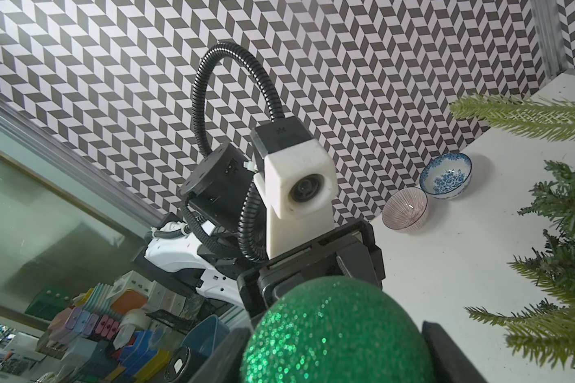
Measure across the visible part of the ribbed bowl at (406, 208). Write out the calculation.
Real size ≈ 10.5 cm
Opposite edges: (382, 210), (428, 210)
Apparent size = 428 - 382 = 46 px
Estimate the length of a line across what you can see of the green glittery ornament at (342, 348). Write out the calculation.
Real size ≈ 4.9 cm
Opposite edges: (246, 348), (427, 348)
Apparent size = 427 - 246 = 181 px
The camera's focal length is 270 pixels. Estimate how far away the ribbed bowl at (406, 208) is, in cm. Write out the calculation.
Depth = focal length · real size / apparent size = 270 · 10.5 / 46 = 61.6 cm
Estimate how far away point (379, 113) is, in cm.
68.3
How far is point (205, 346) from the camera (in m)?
0.763
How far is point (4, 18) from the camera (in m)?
0.482
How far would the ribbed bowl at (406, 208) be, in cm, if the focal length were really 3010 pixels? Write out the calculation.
Depth = focal length · real size / apparent size = 3010 · 10.5 / 46 = 687.1 cm
